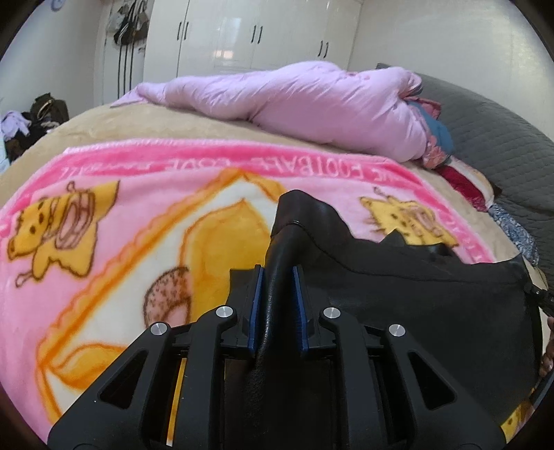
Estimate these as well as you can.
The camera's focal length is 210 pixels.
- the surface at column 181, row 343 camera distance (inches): 2.4
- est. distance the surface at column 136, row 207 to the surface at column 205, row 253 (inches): 4.7
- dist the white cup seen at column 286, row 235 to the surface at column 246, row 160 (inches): not in the image
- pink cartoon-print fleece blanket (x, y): column 121, row 215
